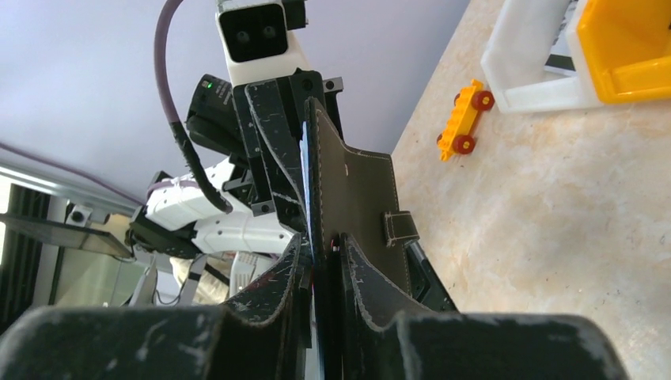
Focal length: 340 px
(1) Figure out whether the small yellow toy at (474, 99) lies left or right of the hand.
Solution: Right
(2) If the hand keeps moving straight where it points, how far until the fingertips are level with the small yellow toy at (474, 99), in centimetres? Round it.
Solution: 32 cm
